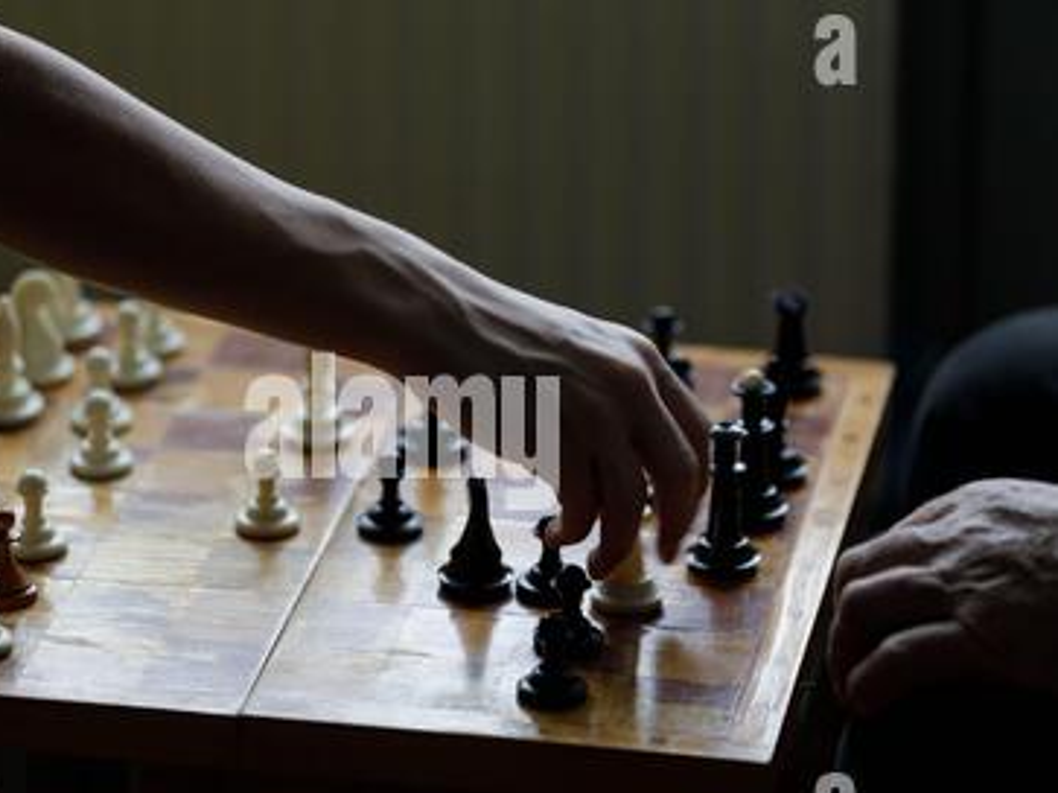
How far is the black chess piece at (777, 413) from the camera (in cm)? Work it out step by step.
Endpoints: (772, 365), (789, 491)
Actual size ≈ 10.5 cm
Size in pixels = √((789 − 772)² + (491 − 365)²) = 127 px
Focal length ≈ 3600 px
Distance from the camera = focal length × actual size / size in pixels = 3600 × 10.5 / 127 = 297.6 cm
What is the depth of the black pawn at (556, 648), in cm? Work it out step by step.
Endpoints: (563, 570), (562, 711)
Actual size ≈ 9.8 cm
Size in pixels = √((563 − 562)² + (711 − 570)²) = 141 px
Distance from the camera = focal length × actual size / size in pixels = 3600 × 9.8 / 141 = 250.2 cm
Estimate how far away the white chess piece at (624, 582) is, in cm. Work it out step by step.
Endpoints: (640, 539), (640, 619)
Actual size ≈ 5.9 cm
Size in pixels = 619 − 539 = 80 px
Distance from the camera = focal length × actual size / size in pixels = 3600 × 5.9 / 80 = 265.5 cm
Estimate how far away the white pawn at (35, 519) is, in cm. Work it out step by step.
Endpoints: (25, 471), (53, 562)
Actual size ≈ 7.3 cm
Size in pixels = √((53 − 25)² + (562 − 471)²) = 95 px
Distance from the camera = focal length × actual size / size in pixels = 3600 × 7.3 / 95 = 276.6 cm
